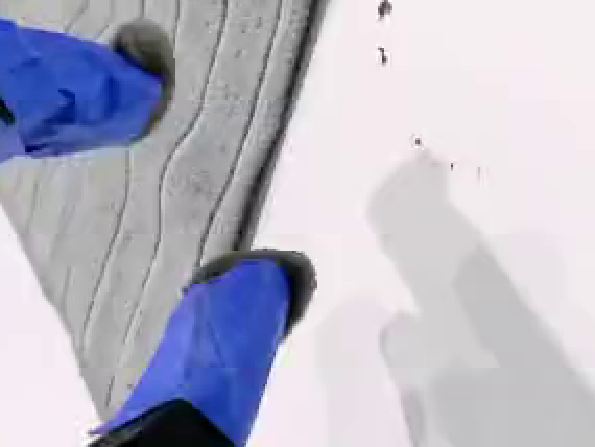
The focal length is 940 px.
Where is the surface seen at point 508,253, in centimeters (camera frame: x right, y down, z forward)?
(3.5, 0.5, 15.7)

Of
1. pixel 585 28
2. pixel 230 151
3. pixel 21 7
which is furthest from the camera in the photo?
pixel 21 7

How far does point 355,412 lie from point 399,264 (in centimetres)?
3.1

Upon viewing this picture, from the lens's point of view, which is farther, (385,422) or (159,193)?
(159,193)

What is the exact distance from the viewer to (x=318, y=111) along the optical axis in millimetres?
213

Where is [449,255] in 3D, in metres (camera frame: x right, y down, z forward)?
(0.027, 0.006, 0.169)

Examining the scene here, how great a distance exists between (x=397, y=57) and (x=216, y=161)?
0.074 m

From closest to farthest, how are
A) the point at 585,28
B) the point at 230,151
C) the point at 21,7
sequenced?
1. the point at 585,28
2. the point at 230,151
3. the point at 21,7

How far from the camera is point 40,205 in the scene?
38.6cm

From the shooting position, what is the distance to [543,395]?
14.7 centimetres

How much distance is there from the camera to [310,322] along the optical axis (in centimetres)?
20.5

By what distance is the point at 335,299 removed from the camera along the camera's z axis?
7.81 inches

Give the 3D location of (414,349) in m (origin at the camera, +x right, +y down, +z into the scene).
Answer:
(0.022, 0.023, 0.175)

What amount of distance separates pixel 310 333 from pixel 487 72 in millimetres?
71

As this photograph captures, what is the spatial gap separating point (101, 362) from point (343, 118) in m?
0.143

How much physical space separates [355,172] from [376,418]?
0.050m

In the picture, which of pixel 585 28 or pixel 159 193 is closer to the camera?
pixel 585 28

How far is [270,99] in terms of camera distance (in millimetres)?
227

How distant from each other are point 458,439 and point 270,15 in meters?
0.116

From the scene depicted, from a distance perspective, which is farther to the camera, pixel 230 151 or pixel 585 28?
pixel 230 151

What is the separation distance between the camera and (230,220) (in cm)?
23.8

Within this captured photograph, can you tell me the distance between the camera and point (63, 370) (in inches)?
13.24

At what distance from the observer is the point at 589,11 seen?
146mm
